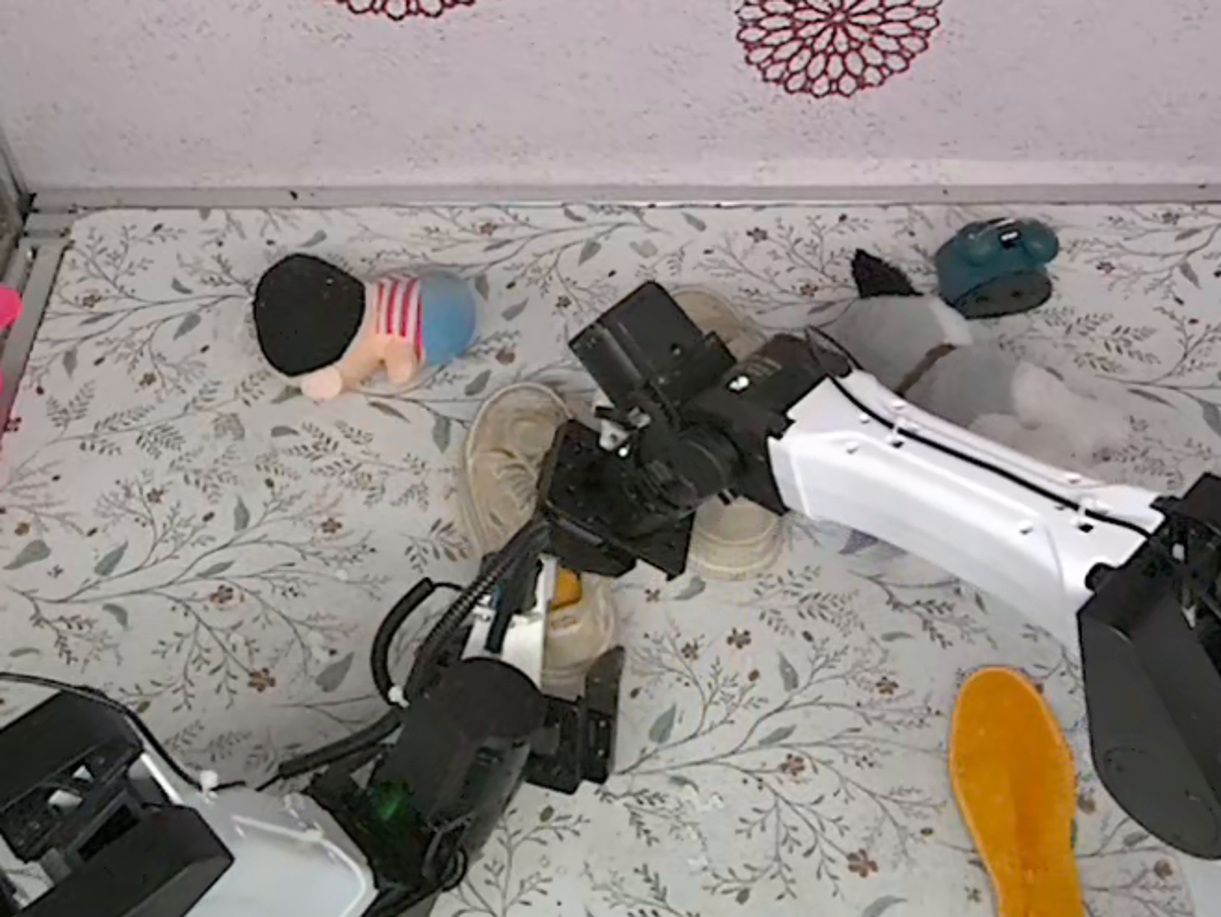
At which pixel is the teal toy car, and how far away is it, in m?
(984, 268), 1.104 m
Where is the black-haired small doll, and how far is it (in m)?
(329, 329), 1.060 m
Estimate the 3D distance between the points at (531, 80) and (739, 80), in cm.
18.1
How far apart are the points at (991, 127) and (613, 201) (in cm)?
34.6
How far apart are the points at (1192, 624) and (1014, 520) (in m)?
0.08
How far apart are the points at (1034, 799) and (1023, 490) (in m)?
0.39
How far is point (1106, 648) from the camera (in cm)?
52.5
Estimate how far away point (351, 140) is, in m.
1.24
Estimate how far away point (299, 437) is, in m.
1.08
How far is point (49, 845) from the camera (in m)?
0.52
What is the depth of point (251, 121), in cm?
121.4
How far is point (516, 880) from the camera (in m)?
0.86
